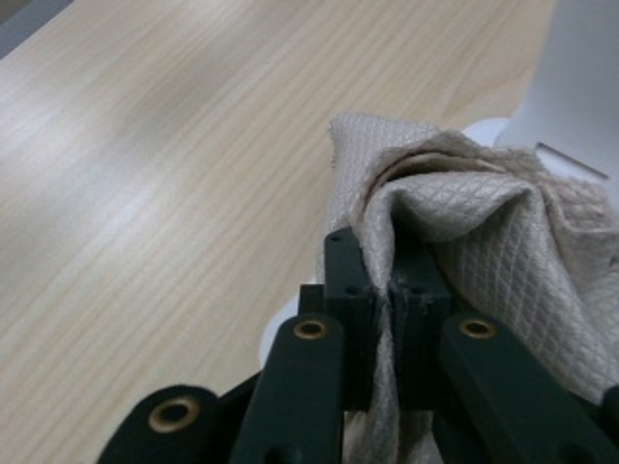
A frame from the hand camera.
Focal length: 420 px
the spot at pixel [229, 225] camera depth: 184 mm
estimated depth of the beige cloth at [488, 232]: 90 mm
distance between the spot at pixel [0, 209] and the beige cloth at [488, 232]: 257 mm
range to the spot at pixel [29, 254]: 214 mm
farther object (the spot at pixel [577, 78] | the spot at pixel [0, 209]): the spot at pixel [0, 209]
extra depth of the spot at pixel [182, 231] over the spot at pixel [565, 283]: 108 mm
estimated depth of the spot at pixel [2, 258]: 219 mm
